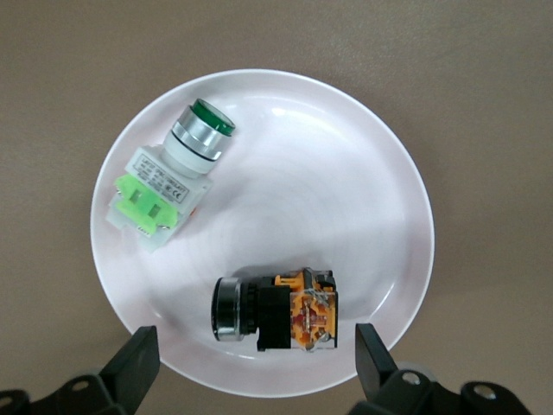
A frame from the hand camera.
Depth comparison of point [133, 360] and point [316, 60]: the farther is point [316, 60].
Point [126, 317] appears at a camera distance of 7.7 inches.
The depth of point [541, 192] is 6.9 inches.
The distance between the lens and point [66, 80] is 7.3 inches.
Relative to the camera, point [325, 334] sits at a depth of 7.0 inches.
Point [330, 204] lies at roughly 7.3 inches from the camera.
